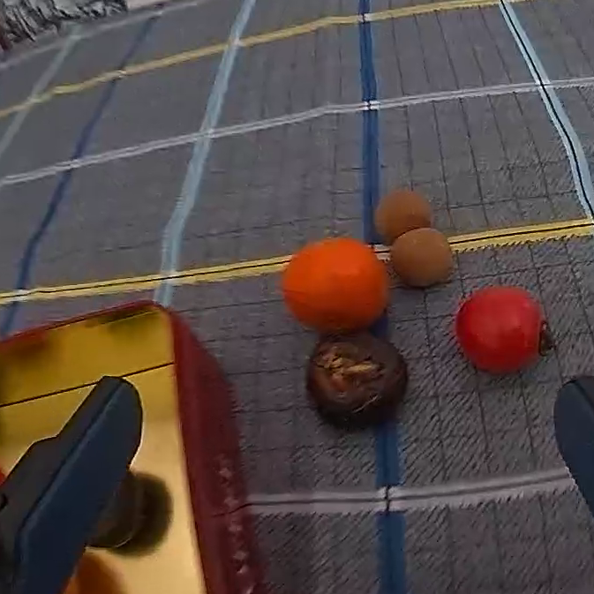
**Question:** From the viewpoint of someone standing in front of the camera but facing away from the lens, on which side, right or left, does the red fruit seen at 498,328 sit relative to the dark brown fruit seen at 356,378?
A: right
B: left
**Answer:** A

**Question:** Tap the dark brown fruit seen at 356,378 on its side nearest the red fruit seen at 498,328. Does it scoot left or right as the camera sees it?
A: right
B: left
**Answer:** B

